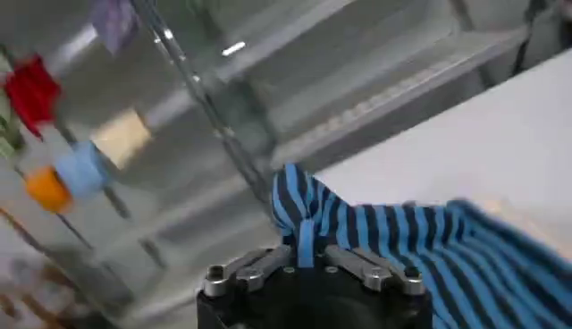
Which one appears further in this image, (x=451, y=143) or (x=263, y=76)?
(x=263, y=76)

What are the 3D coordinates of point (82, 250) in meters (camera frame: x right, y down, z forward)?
(-1.225, 0.495, 1.754)

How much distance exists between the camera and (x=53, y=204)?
1203 millimetres

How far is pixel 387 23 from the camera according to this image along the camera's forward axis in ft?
3.984

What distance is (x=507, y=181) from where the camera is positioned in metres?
0.334

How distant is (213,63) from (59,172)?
2.437 ft

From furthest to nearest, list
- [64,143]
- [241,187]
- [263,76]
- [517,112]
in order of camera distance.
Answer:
1. [64,143]
2. [263,76]
3. [241,187]
4. [517,112]

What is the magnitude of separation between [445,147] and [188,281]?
4.426 ft

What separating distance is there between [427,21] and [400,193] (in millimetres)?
1090

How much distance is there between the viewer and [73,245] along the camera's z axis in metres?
1.805

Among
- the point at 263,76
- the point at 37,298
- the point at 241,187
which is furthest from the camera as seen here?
the point at 37,298

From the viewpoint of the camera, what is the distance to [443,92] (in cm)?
126.6

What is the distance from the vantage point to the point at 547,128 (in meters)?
0.372

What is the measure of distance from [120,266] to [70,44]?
1299 millimetres

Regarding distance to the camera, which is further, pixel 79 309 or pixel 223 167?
pixel 79 309

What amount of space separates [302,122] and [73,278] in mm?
1773

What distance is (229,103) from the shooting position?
1.038m

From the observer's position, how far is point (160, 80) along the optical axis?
4.456 ft

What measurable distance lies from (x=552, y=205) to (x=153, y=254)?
5.846 feet

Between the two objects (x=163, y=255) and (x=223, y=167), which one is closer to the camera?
(x=223, y=167)

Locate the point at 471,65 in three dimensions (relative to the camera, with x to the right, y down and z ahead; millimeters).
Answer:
(571, -317, 905)

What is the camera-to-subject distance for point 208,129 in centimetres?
141.4

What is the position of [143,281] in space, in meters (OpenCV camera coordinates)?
(-0.863, 0.679, 1.764)
